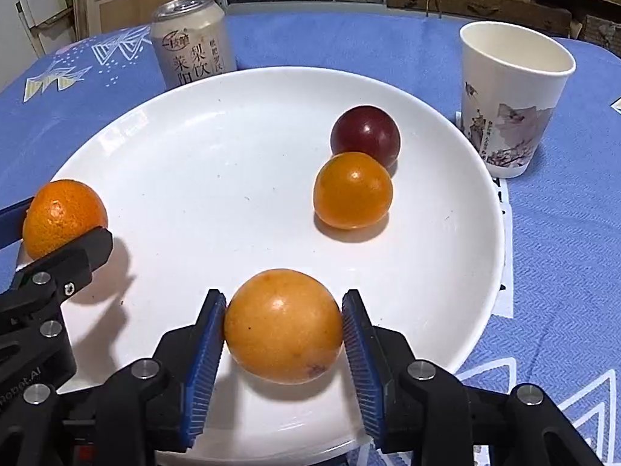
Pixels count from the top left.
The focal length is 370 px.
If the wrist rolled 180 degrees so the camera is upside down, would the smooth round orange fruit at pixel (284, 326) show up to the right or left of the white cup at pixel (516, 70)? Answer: right
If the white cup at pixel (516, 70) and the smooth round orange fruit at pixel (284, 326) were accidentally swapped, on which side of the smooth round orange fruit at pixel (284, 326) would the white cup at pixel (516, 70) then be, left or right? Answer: left
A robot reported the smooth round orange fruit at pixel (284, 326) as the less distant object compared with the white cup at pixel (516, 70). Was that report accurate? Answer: yes
